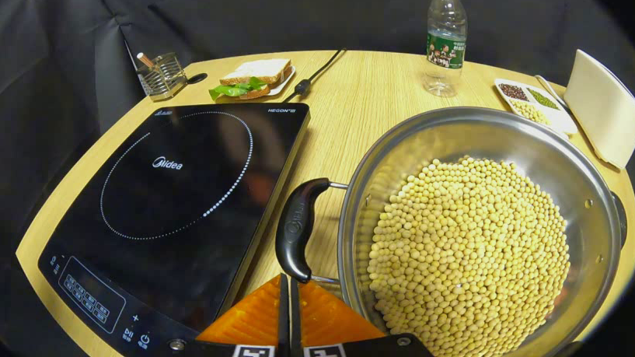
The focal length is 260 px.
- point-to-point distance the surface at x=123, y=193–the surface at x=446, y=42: 46.9 cm.
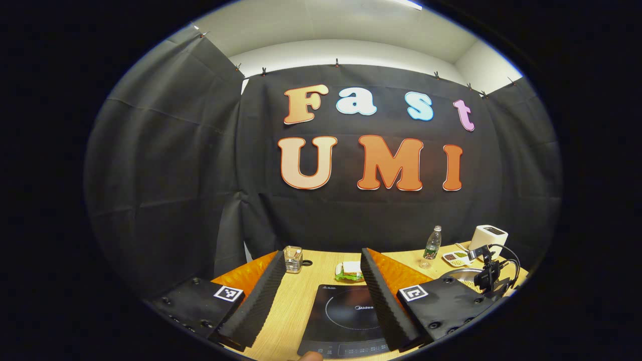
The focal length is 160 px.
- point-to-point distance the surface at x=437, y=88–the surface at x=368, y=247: 141.0 cm.
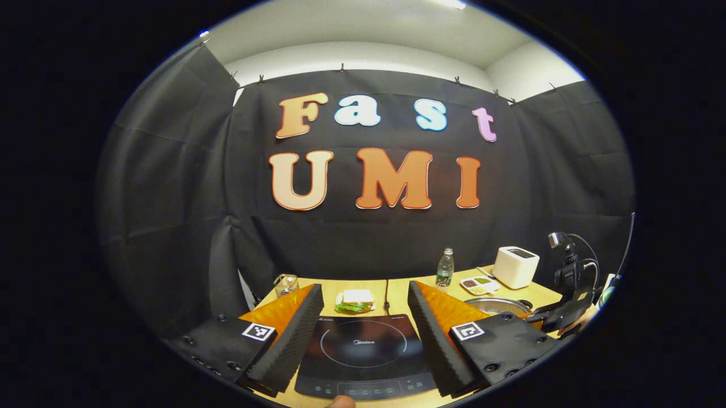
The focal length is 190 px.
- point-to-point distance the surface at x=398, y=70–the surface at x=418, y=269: 147.7 cm.
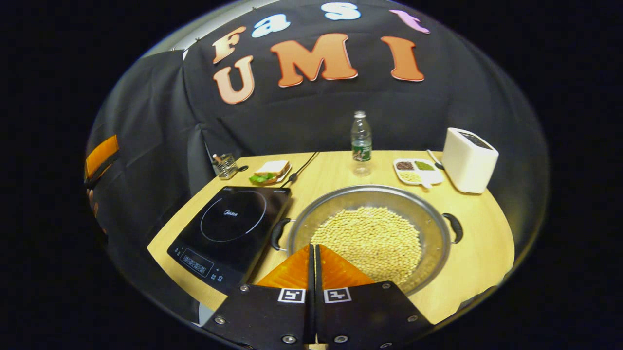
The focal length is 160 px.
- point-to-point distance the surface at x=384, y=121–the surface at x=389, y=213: 54.5 cm.
